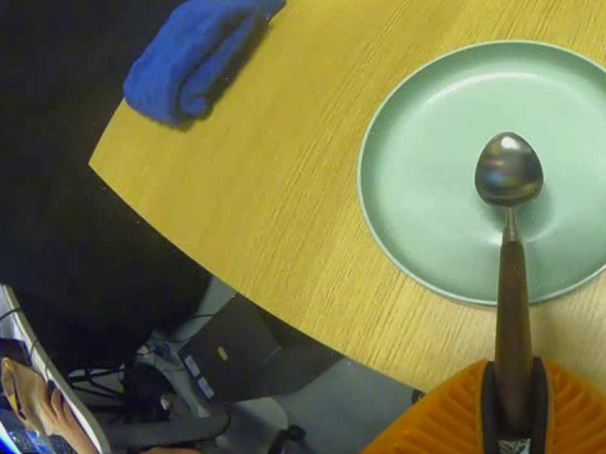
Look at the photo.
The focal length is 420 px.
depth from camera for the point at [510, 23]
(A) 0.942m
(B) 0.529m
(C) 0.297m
(C) 0.297m
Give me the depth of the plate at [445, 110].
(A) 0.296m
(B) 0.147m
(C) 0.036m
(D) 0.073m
(A) 0.296m
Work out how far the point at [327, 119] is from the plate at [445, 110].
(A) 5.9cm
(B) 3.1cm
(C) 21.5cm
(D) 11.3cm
(D) 11.3cm
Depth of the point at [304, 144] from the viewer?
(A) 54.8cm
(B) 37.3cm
(B) 37.3cm
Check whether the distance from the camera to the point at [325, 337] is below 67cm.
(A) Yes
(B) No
(A) Yes
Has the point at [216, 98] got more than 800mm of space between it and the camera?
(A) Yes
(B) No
(B) No
